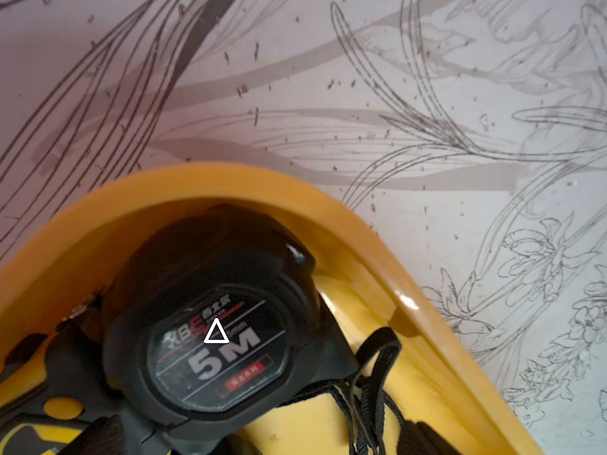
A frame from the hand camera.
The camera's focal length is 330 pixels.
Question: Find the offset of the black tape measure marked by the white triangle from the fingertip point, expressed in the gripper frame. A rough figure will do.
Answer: 1 centimeter to the left, 3 centimeters up and 1 centimeter forward

